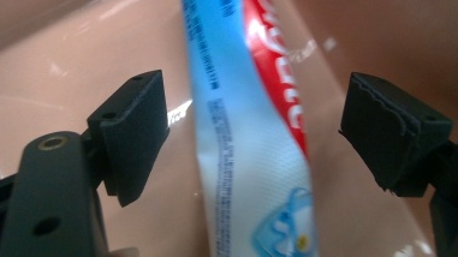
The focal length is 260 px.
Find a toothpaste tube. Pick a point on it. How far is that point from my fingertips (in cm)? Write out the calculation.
Where the fingertips would meet: at (249, 101), depth ≈ 10.8 cm
Toothpaste tube: at (248, 149), depth ≈ 10.0 cm
Forward = object depth − fingertip depth = 10.0 − 10.8 = -0.8 cm
Right of the fingertips ≈ -0.1 cm
Down from the fingertips ≈ 1.9 cm
Straight-line distance = √(forward² + right² + down²) = √((-0.8)² + (-0.1)² + 1.9²) = 2.1 cm
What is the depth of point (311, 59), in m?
0.137
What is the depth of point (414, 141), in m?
0.072
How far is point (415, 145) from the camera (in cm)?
7.2
